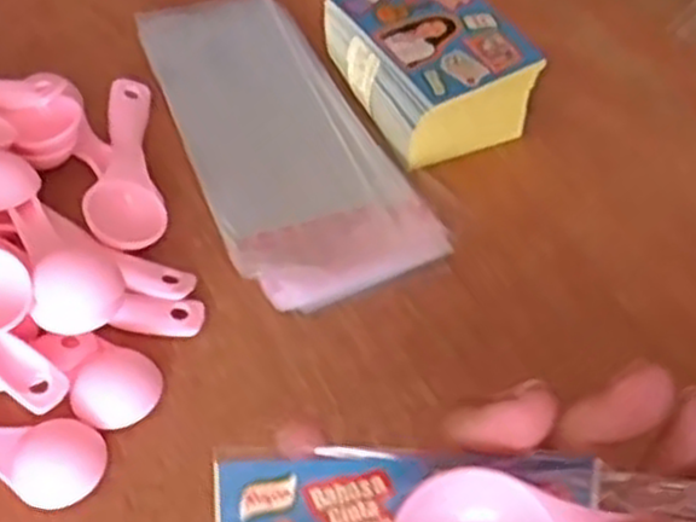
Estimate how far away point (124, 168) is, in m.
0.431
